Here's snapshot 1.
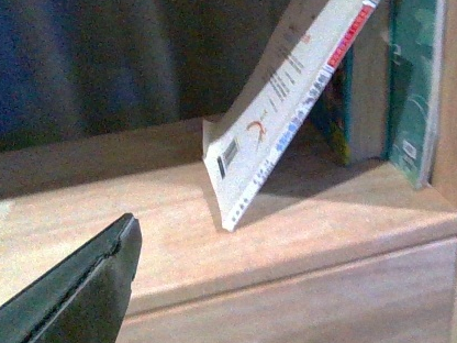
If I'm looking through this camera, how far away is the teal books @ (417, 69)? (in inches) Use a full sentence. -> As far as I can tell, the teal books @ (417, 69) are 12.5 inches from the camera.
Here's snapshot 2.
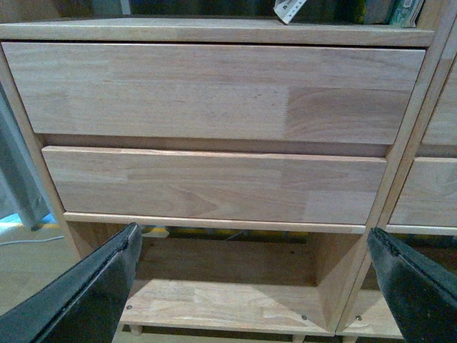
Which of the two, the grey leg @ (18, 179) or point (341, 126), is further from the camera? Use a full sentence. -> Depth comparison of the grey leg @ (18, 179) and point (341, 126): the farther is the grey leg @ (18, 179).
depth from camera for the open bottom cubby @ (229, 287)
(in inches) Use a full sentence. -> The photo places the open bottom cubby @ (229, 287) at a depth of 31.3 inches.
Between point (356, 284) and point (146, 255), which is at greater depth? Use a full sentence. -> Of point (356, 284) and point (146, 255), the more distant from the viewpoint is point (146, 255).
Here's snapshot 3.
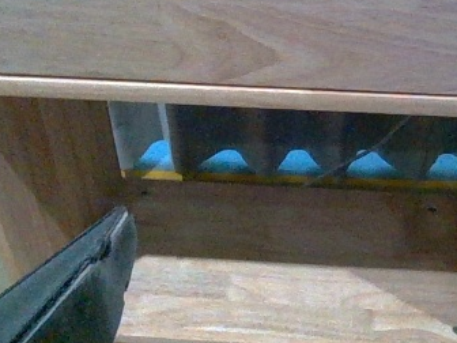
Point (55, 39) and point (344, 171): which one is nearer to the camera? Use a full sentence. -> Between point (55, 39) and point (344, 171), the lens is nearest to point (55, 39).
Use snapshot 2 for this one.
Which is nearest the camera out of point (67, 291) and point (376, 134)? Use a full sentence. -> Comparing how far point (67, 291) and point (376, 134) are from the camera, the nearer is point (67, 291).
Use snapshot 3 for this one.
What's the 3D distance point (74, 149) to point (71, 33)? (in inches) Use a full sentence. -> In the real scene, point (74, 149) and point (71, 33) are separated by 12.0 inches, point to point.
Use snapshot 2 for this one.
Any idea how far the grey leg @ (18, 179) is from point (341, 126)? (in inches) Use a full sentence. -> Measured in 3D, the distance from the grey leg @ (18, 179) to point (341, 126) is 44.3 inches.
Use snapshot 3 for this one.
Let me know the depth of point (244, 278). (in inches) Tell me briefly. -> Point (244, 278) sits 30.9 inches from the camera.
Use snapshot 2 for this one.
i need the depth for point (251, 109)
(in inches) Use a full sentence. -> Relative to the camera, point (251, 109) sits at a depth of 15.6 inches.
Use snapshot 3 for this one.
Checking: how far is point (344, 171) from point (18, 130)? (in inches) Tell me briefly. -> The 3D distance between point (344, 171) and point (18, 130) comes to 21.1 inches.
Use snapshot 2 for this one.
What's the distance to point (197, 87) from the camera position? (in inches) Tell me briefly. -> The camera sees point (197, 87) at a depth of 15.1 inches.
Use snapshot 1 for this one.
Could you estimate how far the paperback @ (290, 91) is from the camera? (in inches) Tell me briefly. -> The depth at the paperback @ (290, 91) is 12.6 inches.
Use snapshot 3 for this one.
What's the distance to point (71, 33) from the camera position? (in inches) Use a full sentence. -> The estimated depth of point (71, 33) from the camera is 17.4 inches.
